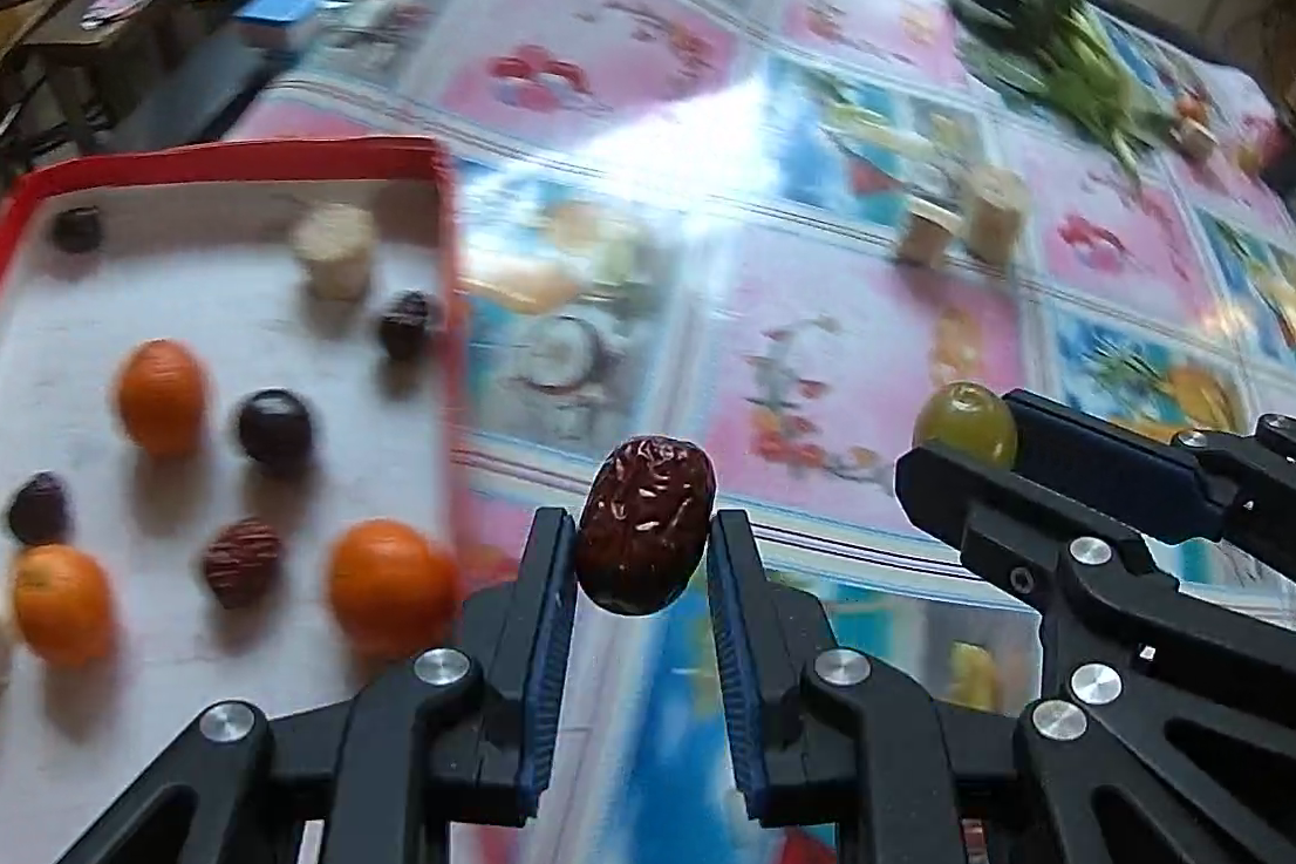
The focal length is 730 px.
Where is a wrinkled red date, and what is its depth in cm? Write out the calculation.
Position in the image: (646, 542)
Edge pixels: (615, 614), (674, 439)
Span in pixels = sqrt((674 - 615)**2 + (614 - 439)**2) = 185 px
Physical span ~ 3.1 cm
Distance = focal length * physical span / span in pixels = 730 * 3.1 / 185 = 12.2 cm
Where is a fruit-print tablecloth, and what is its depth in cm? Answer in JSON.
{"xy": [836, 313], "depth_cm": 27.5}
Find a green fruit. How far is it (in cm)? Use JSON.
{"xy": [966, 424], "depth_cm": 13.5}
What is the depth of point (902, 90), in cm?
38.1
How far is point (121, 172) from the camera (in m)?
0.241
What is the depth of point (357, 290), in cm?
24.6
